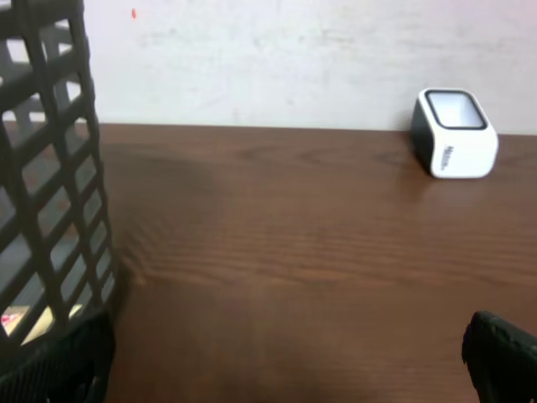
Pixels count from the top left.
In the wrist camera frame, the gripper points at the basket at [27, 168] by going up.
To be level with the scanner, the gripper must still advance 381 millimeters.
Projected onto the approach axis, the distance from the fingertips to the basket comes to 76 millimeters.
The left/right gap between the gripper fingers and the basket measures 112 millimeters to the left.
